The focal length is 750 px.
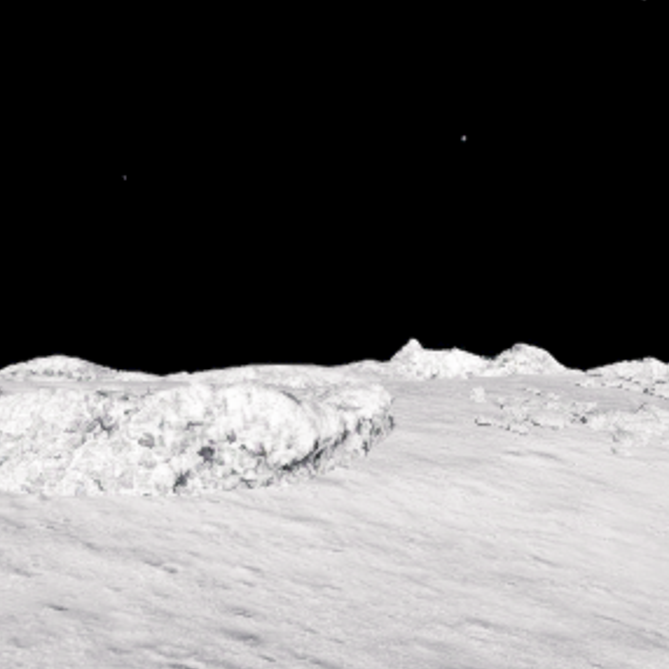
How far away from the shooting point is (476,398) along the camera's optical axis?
31.1 m

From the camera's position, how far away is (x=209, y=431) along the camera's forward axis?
18.6 meters

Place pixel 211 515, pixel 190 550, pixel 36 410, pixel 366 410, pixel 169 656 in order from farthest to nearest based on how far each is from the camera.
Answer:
pixel 366 410 > pixel 36 410 > pixel 211 515 > pixel 190 550 > pixel 169 656

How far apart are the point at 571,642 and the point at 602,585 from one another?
335 centimetres

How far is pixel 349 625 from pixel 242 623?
169cm

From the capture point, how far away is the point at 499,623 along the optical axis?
1315cm

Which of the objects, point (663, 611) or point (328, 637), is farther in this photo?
point (663, 611)

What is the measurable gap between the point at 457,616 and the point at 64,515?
8.36 m

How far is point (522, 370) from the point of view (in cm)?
4422

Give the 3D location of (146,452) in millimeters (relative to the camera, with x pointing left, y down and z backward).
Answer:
(4337, 2720, -18226)

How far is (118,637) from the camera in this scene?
35.8ft

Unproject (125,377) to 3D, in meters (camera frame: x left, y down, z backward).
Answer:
(10.01, 2.02, -37.38)

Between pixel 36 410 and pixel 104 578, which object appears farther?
pixel 36 410

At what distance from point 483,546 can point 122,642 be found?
8882 millimetres

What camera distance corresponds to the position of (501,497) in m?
20.7

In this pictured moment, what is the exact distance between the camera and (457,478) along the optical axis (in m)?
21.8

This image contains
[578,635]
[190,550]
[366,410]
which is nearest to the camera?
[578,635]

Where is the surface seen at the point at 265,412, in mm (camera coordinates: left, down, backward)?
(1631, 1897, -18888)

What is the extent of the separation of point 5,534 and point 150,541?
2628 millimetres

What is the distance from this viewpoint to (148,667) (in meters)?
10.1

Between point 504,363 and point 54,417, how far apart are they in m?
30.2

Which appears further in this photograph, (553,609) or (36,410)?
(36,410)

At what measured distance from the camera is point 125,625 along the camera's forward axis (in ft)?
37.2
